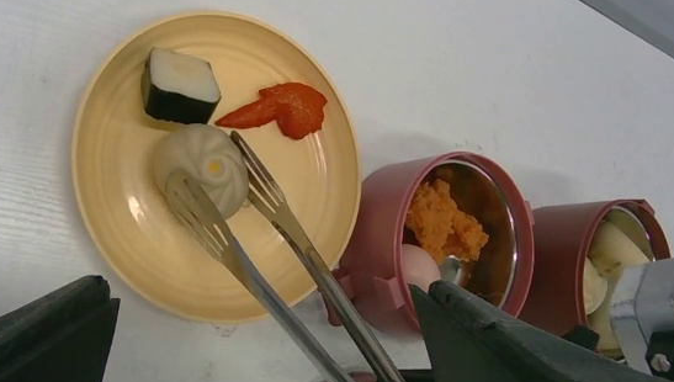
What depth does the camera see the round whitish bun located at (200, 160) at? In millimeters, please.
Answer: 313
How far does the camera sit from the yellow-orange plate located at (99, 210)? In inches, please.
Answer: 11.8
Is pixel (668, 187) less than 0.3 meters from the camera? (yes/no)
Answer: No
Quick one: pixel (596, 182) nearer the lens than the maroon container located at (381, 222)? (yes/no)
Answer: No
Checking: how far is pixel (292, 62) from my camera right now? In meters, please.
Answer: 0.381
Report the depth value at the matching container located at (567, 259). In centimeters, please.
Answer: 43.1
